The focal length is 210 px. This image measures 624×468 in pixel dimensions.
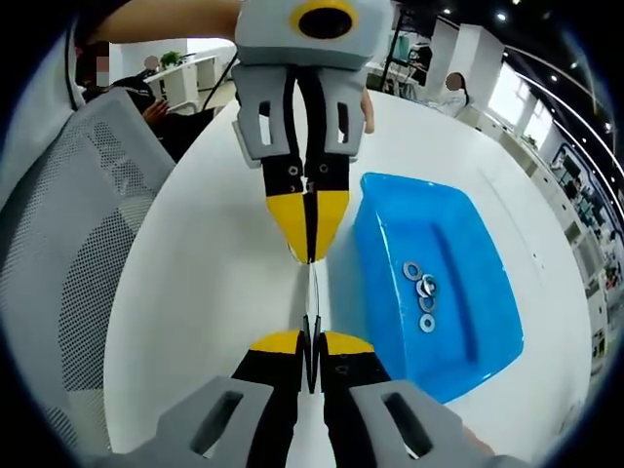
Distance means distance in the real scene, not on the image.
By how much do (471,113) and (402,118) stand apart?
3.486m

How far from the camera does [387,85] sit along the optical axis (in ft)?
5.543

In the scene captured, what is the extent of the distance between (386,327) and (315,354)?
4.6cm

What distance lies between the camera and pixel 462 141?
43.7 centimetres

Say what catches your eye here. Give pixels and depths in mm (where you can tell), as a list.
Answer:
- container (479, 331): 129 mm
- tweezers (313, 292)
- grey mesh chair (89, 245)

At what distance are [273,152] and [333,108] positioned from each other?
0.045m

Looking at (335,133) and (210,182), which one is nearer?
(335,133)

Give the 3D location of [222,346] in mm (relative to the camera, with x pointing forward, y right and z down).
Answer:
(119, -64, 75)

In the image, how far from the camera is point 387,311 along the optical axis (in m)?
0.115

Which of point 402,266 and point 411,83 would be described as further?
point 411,83

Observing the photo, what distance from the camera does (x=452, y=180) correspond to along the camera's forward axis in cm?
28.1

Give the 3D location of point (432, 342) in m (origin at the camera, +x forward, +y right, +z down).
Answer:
(0.131, 0.095, 0.084)

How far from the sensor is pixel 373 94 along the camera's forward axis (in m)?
0.561

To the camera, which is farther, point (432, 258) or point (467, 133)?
point (467, 133)

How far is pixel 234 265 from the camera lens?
157 millimetres

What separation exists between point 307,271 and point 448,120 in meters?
0.799

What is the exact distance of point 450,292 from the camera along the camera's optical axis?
160mm

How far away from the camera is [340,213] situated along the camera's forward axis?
12.4 centimetres
